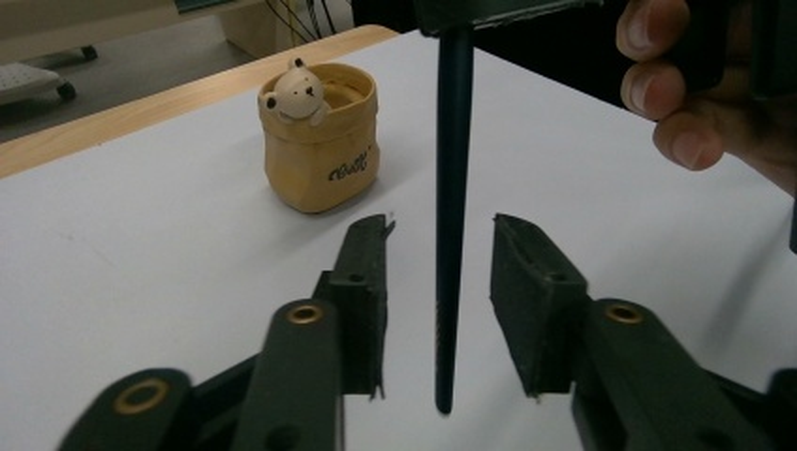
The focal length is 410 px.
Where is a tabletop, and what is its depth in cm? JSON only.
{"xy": [141, 245], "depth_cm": 26.8}
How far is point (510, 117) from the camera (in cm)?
38.7
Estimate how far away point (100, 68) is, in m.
1.685
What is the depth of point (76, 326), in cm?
22.6
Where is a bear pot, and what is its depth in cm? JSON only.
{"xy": [318, 136], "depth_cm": 24.8}
